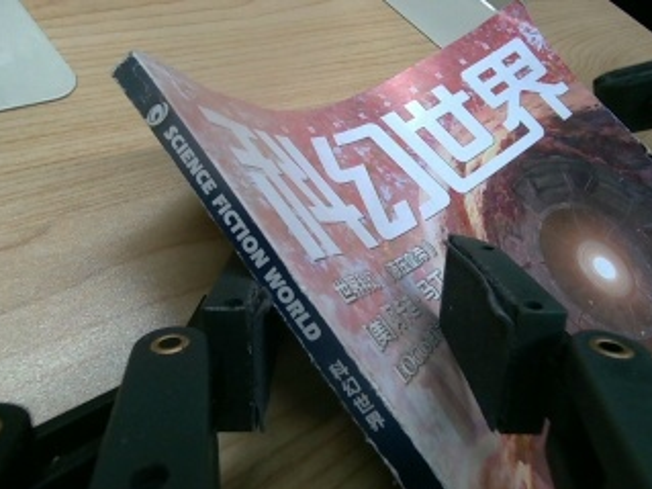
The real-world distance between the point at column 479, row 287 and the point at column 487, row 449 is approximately 3.1 centimetres.
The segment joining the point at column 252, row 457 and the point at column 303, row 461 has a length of 1.1 centimetres.
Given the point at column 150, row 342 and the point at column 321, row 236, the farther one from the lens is the point at column 321, row 236.
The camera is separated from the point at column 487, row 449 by 8.4 centimetres.
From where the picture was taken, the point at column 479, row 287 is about 8.2 centimetres away.
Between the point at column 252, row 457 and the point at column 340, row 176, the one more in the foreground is the point at column 252, row 457.
